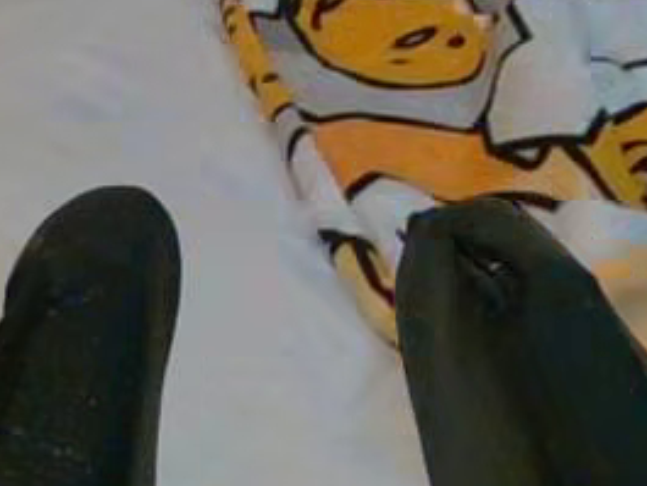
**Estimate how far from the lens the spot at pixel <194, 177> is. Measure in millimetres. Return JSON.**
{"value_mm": 494}

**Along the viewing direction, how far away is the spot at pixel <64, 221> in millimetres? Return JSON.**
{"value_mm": 91}

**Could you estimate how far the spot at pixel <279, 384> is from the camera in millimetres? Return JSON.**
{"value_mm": 394}

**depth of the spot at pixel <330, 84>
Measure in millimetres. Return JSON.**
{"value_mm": 538}

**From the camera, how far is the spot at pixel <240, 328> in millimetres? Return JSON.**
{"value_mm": 417}

